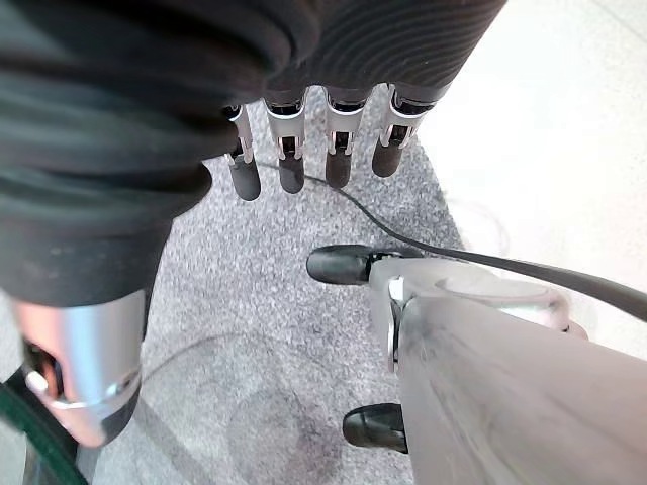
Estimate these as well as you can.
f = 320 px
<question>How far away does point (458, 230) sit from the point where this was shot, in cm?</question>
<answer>Roughly 56.9 centimetres.</answer>
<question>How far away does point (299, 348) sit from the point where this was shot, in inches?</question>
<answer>I'd estimate 24.0 inches.</answer>
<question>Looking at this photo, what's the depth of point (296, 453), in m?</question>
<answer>About 0.632 metres from the camera.</answer>
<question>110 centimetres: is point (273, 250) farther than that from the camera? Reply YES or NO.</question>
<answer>NO</answer>
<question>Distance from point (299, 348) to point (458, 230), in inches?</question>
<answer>Estimated: 14.2 inches.</answer>
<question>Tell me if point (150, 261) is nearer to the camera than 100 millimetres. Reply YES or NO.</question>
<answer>YES</answer>
